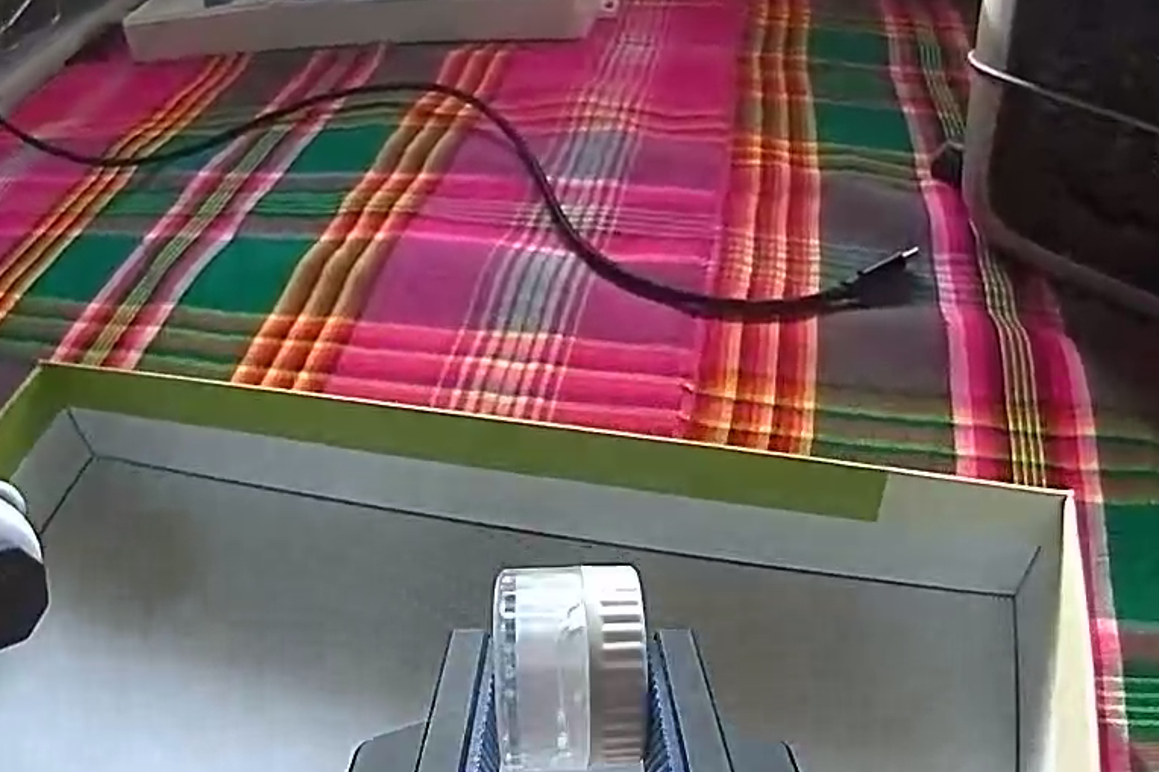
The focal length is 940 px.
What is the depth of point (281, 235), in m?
0.298
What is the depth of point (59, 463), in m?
0.220
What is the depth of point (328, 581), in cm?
20.0
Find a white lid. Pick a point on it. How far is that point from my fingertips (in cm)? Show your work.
Where the fingertips would meet: pixel (566, 681), depth ≈ 12.9 cm
White lid: pixel (569, 669), depth ≈ 10.4 cm
Forward = object depth - fingertip depth = 10.4 - 12.9 = -2.5 cm
Right of the fingertips ≈ 0.0 cm
Down from the fingertips ≈ -0.8 cm
Straight-line distance = √(forward² + right² + down²) = √((-2.5)² + 0.0² + (-0.8)²) = 2.6 cm
